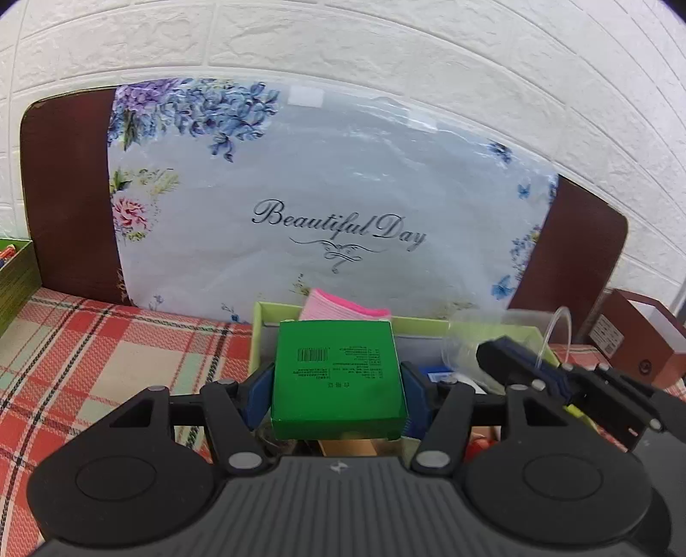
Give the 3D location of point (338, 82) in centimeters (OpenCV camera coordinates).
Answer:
(0.0, -19.4, 25.4)

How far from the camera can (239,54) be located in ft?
0.748

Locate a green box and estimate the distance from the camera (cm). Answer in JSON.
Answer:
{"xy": [337, 377], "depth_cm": 13.3}

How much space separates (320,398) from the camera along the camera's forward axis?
12.6cm

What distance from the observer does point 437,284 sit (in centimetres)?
35.9

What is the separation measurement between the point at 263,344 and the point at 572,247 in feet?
1.351

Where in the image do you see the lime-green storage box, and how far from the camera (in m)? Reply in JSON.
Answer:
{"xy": [258, 339], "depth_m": 0.218}

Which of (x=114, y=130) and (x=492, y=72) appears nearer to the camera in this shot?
(x=114, y=130)

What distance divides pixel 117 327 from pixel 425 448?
36.0 cm

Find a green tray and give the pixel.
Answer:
[17,274]

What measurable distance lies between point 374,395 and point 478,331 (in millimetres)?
192

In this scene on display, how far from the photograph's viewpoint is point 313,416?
0.120m

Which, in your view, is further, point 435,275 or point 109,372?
point 435,275

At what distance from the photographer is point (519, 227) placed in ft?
1.080

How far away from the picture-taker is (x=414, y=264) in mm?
341

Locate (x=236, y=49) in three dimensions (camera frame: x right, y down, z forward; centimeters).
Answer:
(-9.5, -22.6, 22.4)

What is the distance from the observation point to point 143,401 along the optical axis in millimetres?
79

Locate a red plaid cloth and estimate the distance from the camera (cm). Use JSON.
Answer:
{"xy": [107, 356], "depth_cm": 26.2}

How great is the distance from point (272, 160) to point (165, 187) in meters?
0.111

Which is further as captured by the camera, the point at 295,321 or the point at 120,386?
the point at 120,386

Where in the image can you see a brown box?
(639, 339)

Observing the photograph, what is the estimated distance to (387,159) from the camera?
0.279m
